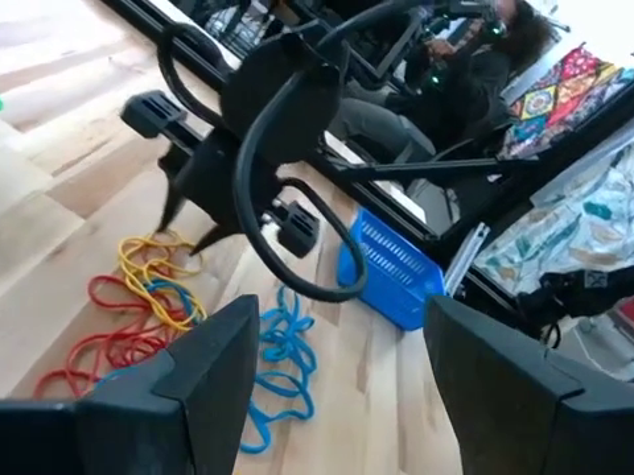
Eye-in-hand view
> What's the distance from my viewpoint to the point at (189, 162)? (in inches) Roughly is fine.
Its depth is about 11 in.
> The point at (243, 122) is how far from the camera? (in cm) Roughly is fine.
Its depth is about 24 cm.
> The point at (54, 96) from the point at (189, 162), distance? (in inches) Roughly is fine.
Best guess: 10 in.
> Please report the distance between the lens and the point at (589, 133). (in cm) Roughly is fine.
About 62 cm.
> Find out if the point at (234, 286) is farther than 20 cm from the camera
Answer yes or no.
Yes
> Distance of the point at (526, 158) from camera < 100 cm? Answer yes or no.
Yes
